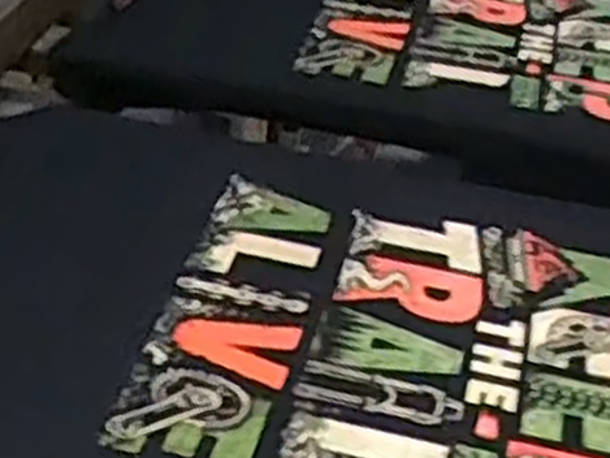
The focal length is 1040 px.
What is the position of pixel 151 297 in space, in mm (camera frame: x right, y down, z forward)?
(-134, 59, 909)

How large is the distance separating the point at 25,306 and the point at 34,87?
0.791 ft

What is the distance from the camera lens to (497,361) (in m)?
0.72

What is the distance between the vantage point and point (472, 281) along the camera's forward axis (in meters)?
0.78

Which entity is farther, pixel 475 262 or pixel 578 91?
pixel 578 91

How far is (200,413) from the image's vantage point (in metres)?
0.66

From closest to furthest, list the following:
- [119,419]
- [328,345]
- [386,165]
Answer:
[119,419]
[328,345]
[386,165]

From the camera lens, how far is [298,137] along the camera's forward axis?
102.1cm

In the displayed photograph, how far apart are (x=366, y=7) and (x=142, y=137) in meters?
0.34

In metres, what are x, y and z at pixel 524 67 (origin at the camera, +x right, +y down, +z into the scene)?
(0.219, -0.162, 1.040)

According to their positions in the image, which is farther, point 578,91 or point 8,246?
point 578,91

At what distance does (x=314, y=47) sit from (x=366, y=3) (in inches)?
5.39

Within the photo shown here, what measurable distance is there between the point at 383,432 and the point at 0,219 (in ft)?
1.33

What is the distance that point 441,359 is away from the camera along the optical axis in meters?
0.72

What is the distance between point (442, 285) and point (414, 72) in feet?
1.02

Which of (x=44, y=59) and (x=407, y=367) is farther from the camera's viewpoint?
(x=44, y=59)

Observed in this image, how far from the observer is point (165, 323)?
2.383 feet

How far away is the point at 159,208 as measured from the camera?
912 mm

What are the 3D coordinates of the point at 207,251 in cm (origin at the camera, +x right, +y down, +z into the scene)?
(-7.3, 1.7, 78.3)

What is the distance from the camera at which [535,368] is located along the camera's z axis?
0.72 meters

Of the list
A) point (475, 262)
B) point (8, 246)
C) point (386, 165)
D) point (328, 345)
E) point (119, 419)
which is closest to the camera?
point (119, 419)

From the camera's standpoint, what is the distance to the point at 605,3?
3.686ft

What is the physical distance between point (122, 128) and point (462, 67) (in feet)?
1.14
